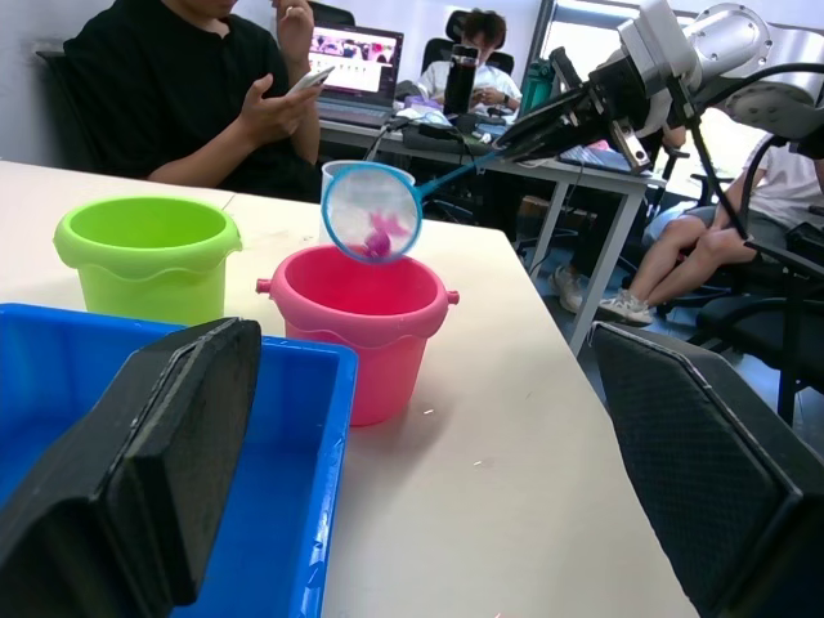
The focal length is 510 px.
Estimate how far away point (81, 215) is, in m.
0.34
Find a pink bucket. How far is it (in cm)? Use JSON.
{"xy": [362, 318], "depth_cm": 27.0}
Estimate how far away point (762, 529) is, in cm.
5.8
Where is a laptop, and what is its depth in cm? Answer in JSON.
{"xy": [365, 54], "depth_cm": 133.4}
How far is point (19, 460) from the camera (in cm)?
24.4
